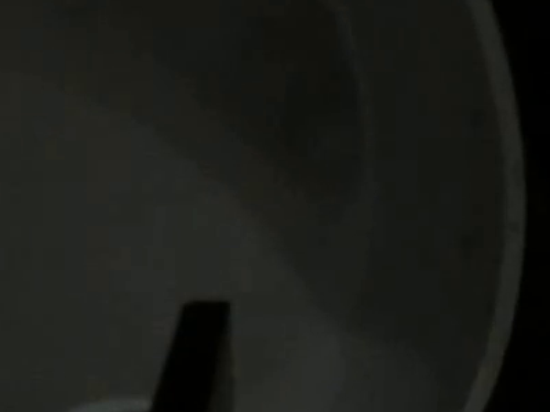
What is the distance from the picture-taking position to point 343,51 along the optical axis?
0.638ft

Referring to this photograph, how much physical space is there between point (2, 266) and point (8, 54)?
0.049 metres

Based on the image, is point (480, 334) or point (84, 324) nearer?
point (480, 334)

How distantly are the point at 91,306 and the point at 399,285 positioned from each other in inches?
2.83

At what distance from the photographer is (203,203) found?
217mm

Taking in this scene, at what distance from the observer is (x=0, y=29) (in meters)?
0.209

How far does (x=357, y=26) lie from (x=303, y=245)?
0.163 feet

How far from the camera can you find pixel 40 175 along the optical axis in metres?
0.221

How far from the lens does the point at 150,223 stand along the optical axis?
0.221 m

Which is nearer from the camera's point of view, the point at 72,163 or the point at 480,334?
the point at 480,334

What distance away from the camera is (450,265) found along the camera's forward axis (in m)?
0.187

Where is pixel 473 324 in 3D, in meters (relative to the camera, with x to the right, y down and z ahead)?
(0.036, 0.021, 0.179)

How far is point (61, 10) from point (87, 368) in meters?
0.082

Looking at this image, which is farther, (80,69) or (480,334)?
(80,69)

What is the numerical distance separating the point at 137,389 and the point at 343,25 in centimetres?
9.8

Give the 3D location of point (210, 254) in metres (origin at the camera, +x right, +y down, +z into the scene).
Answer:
(-0.014, 0.011, 0.220)

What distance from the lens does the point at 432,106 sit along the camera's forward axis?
0.596 ft

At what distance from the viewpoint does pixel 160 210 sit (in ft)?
0.718

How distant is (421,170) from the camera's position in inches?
7.50

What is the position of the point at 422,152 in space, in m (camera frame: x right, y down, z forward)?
(0.028, -0.010, 0.189)
